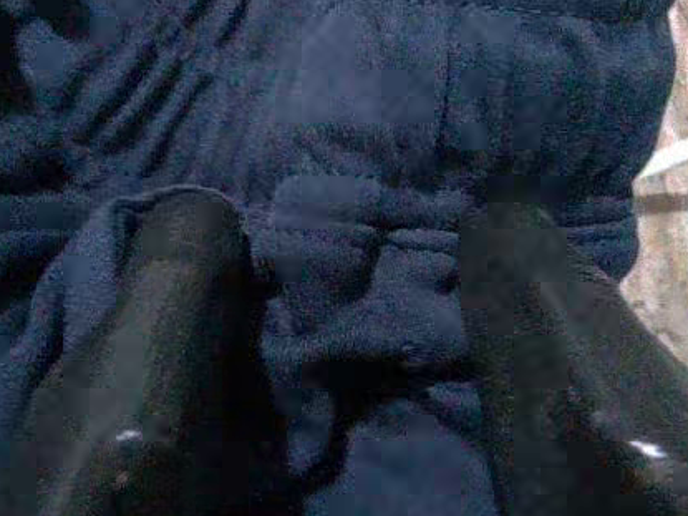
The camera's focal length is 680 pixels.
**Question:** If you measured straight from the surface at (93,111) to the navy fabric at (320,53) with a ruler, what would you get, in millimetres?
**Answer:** I get 42 mm.

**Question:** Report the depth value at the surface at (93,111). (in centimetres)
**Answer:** The camera is 11.1 cm from the surface at (93,111).

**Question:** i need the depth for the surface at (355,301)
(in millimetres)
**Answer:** It's 96 mm away.

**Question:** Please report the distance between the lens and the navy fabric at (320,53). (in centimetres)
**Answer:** Roughly 9.8 cm from the viewpoint.

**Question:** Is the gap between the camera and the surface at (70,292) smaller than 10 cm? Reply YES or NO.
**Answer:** YES

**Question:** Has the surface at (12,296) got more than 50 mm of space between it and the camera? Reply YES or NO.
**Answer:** YES

